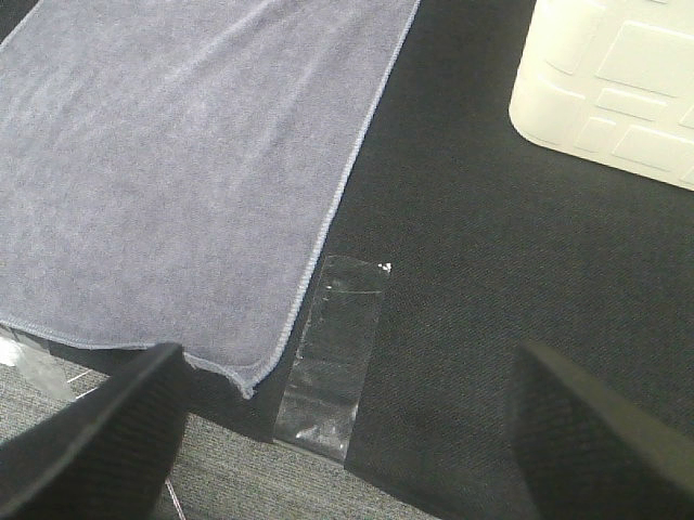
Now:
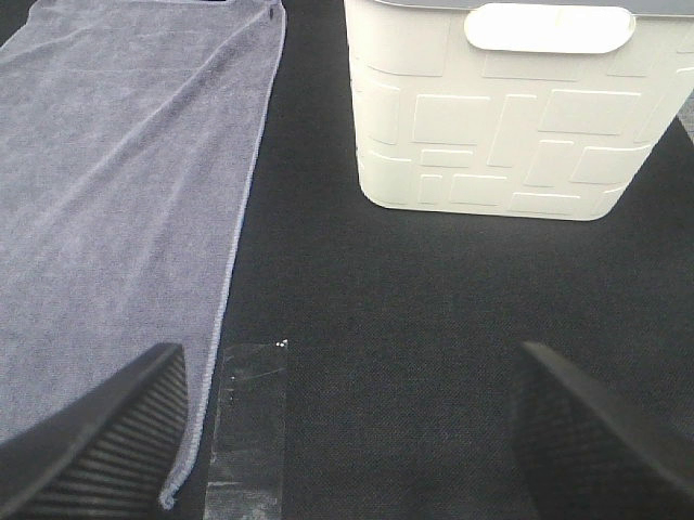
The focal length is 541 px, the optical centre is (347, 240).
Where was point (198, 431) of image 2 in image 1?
[287, 332]
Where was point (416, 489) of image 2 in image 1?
[492, 453]
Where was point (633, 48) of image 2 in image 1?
out of view
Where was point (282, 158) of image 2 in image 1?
[427, 59]
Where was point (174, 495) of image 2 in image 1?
[254, 387]
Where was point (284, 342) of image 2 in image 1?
[387, 266]
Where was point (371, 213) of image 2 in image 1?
[513, 146]
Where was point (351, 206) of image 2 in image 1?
[493, 133]
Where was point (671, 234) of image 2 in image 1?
out of view
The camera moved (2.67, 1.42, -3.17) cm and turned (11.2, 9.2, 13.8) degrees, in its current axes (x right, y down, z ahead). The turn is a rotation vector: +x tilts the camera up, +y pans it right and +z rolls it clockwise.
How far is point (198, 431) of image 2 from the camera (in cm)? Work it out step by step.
Match in image 1: (287, 332)
Lens distortion: small
With the camera's turn undone = (287, 332) rotated by (-11.2, -9.2, -13.8) degrees = (231, 474)
Shift in y = 474 - 431 = 43 px
Pixels from centre = 474 - 240 = 234 px
Depth = (focal length · move down - pixels from centre · move ahead) / shift = (541 · 1.42 - 234 · (-3.17)) / 43 = (768.22 - (-741.78)) / 43 = 1510 / 43 = 35.1 cm
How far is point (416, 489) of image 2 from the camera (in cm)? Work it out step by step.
Match in image 1: (492, 453)
Lens distortion: small
With the camera's turn undone = (492, 453) rotated by (-11.2, -9.2, -13.8) degrees = (474, 540)
Shift in x = 474 - 416 = 58 px
Pixels from centre = 474 - 347 = 127 px
Depth = (focal length · move right - pixels from centre · move ahead) / shift = (541 · 2.67 - 127 · (-3.17)) / 58 = (1444.47 - (-402.59)) / 58 = 1847.06 / 58 = 31.8 cm
